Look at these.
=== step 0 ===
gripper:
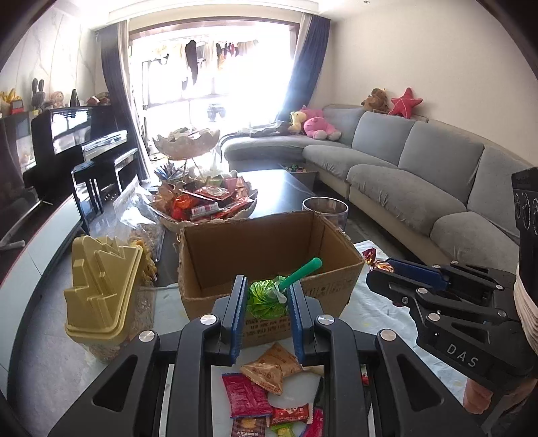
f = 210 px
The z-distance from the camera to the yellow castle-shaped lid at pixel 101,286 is 21.4 cm.
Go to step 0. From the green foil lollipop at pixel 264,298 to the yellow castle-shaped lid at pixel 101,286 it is 25.4 cm.
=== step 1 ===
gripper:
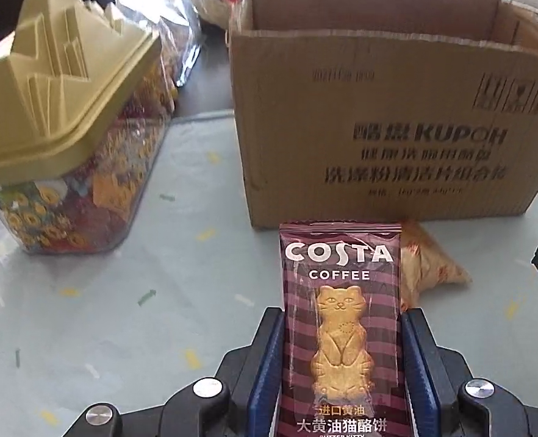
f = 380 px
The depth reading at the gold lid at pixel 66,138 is 20.9 cm.
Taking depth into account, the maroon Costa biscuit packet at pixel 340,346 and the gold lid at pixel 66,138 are 20.2 cm apart.
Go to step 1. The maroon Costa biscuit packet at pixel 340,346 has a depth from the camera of 11.0 cm.
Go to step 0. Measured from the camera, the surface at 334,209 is 44.0 cm away.
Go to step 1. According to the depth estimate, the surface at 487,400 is 6.2 cm from the camera.
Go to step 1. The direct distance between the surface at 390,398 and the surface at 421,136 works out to 16.0 cm.
